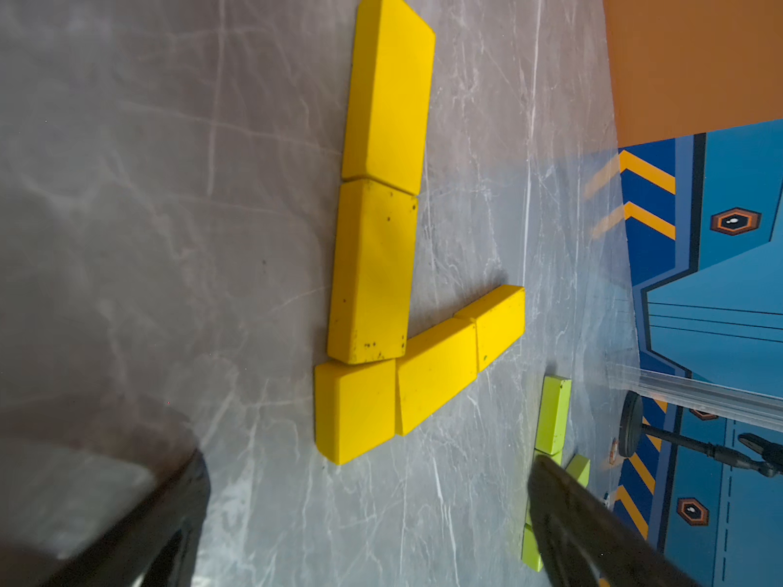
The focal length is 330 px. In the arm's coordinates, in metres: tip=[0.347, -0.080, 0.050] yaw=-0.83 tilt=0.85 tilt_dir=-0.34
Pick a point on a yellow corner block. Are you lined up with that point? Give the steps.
Yellow corner block: pixel (354, 406)
Where the gripper would land if lowered vertically: (319, 439)
Offset right in the image ≈ 0.012 m
Offset up in the image ≈ 0.010 m
Image right, in the arm's axes = (cos(yaw), sin(yaw)) = (cos(-0.83), sin(-0.83)) = (0.675, -0.738)
Image up, in the arm's axes = (-sin(yaw), cos(yaw)) = (0.738, 0.675)
Move = offset right × image right + offset up × image up = 0.012 × (0.675, -0.738) + 0.010 × (0.738, 0.675) = (0.015, -0.002) m
Target = tip + move = (0.347, -0.080) + (0.015, -0.002) = (0.362, -0.082) m
Length of the move = √(0.015² + (-0.002)²) = 0.015 m
Lined up (within 0.02 m)? 0.015 < 0.02, so yes
